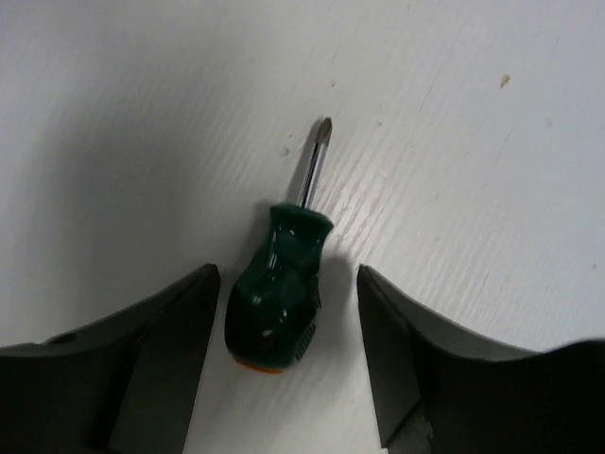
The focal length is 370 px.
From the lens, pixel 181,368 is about 4.0 in away.
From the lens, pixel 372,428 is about 6.6 in away.
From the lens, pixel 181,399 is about 4.0 in away.
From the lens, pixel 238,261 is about 5.9 in away.
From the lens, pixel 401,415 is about 3.3 in away.
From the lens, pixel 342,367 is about 6.4 in away.
